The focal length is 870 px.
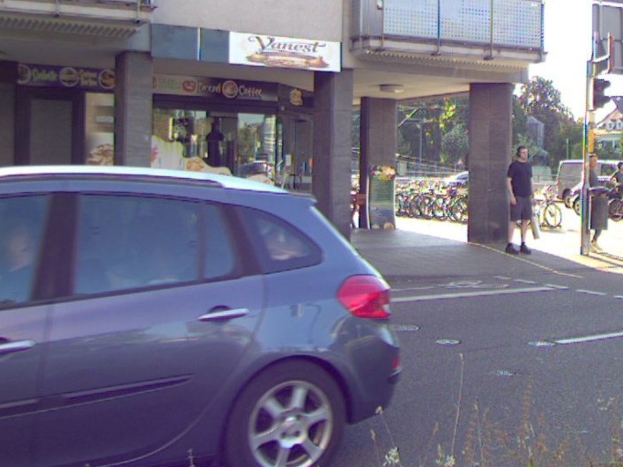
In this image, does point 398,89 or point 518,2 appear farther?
point 398,89

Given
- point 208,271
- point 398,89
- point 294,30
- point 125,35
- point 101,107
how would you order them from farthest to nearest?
point 398,89 → point 101,107 → point 294,30 → point 125,35 → point 208,271

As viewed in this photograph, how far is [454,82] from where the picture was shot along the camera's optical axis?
727 inches

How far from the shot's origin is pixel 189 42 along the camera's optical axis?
13.8 m

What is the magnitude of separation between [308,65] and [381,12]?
2.02m

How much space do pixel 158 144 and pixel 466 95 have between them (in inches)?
240

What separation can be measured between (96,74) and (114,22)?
3409mm

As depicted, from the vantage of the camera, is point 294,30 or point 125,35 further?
point 294,30

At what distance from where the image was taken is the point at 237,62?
1584 centimetres

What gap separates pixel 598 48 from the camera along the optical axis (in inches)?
604

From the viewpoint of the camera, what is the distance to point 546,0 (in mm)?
15563

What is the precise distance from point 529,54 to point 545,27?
0.62 m

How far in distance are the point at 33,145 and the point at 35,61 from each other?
1.44 meters

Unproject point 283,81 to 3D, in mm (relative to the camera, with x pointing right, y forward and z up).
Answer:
(-597, 19128, 3235)

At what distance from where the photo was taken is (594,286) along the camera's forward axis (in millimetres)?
10897

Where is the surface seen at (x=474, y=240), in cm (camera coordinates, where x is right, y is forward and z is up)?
(307, 1611, -13)

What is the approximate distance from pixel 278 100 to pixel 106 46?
15.9 ft

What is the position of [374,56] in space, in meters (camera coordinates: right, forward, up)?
(1.13, 15.36, 3.04)

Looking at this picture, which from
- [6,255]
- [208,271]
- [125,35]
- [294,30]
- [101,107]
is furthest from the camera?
[101,107]

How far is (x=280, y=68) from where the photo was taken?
16509 millimetres

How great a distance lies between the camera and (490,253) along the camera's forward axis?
48.6 feet

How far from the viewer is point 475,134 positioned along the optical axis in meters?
17.0

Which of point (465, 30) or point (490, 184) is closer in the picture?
point (465, 30)
